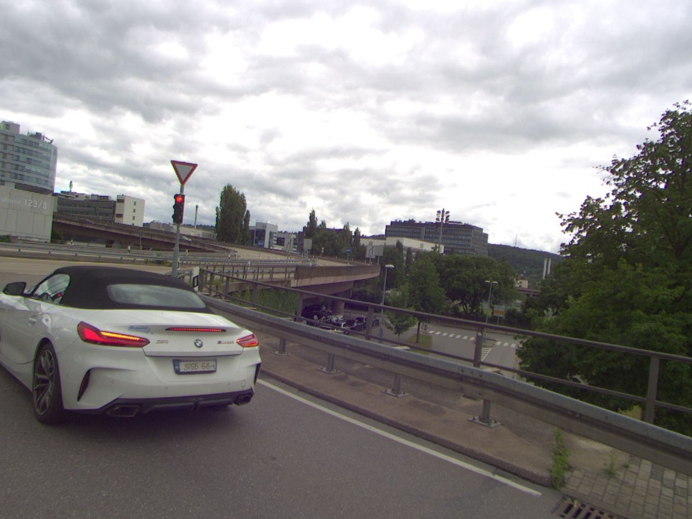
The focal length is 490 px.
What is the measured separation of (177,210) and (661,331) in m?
13.9

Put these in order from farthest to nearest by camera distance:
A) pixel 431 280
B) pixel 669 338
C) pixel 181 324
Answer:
pixel 431 280 > pixel 669 338 > pixel 181 324

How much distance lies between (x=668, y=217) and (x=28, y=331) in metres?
16.6

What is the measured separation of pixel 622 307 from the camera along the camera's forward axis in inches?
590

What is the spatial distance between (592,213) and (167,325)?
15007mm

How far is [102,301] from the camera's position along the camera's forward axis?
14.2ft

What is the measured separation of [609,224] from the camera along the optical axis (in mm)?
14892

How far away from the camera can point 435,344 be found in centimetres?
5952

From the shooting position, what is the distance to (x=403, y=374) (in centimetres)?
601

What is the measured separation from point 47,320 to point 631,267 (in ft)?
45.5

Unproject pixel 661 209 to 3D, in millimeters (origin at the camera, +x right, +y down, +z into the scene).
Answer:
(9603, -1449, 15216)

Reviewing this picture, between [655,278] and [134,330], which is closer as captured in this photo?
[134,330]

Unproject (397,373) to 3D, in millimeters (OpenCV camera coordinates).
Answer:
(637, 1370, 6089)

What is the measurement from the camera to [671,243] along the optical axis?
17781mm

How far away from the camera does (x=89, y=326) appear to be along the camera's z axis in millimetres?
3928

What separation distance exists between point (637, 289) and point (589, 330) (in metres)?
3.54

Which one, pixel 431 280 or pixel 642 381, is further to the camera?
pixel 431 280

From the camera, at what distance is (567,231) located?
677 inches

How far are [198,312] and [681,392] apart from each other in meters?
13.4

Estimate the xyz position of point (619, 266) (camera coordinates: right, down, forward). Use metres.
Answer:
(7.87, 0.21, 14.25)

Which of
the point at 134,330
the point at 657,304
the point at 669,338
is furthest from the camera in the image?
the point at 657,304

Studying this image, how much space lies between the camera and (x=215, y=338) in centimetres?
424

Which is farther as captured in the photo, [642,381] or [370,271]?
[370,271]
